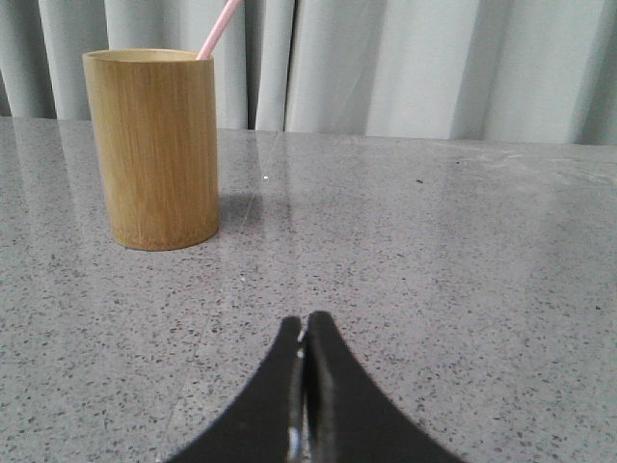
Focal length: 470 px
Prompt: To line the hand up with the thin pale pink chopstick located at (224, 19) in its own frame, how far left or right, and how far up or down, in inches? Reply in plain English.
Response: Aligning the claw with the thin pale pink chopstick located at (224, 19) in the end effector's frame takes 2.3 inches to the left and 3.3 inches up.

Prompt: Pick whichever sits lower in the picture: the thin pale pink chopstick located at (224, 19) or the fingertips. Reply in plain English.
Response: In the picture, the fingertips appear lower than the thin pale pink chopstick located at (224, 19).

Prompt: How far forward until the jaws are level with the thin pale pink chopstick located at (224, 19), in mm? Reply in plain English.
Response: The gripper's remaining advance to be level with the thin pale pink chopstick located at (224, 19) is 245 millimetres.

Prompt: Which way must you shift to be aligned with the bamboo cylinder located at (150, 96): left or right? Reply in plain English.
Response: To grasp the bamboo cylinder located at (150, 96), the jaws have to slide left.

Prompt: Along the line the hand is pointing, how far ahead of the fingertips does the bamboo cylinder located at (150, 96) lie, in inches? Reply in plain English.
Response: Counting only the direction the gripper points, the bamboo cylinder located at (150, 96) is ahead of the jaw tips by 7.8 inches.

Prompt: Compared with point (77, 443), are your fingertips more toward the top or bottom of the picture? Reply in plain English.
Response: The fingertips are closer to the top edge than point (77, 443).

